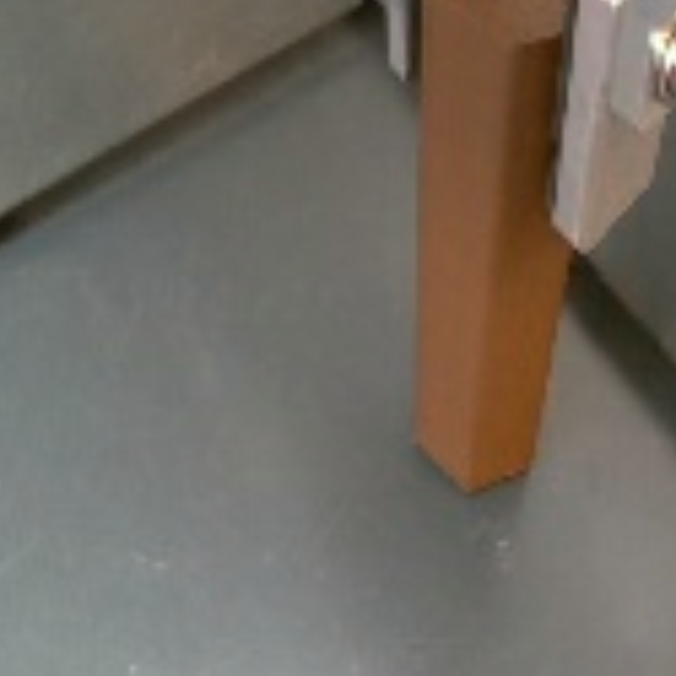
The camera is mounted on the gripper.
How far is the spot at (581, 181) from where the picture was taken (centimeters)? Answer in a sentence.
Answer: From where the picture was taken, the spot at (581, 181) is about 12cm away.
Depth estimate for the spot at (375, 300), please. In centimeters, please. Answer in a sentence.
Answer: Looking through the camera, the spot at (375, 300) is about 23cm away.
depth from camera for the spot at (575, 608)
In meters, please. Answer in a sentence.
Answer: From where the picture was taken, the spot at (575, 608) is about 0.19m away.
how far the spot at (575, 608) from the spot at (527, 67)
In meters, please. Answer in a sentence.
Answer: In the real scene, the spot at (575, 608) and the spot at (527, 67) are separated by 0.10m, point to point.
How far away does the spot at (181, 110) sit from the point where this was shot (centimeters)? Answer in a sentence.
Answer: The distance from the camera to the spot at (181, 110) is 26cm.
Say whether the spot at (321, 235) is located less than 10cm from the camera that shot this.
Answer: no
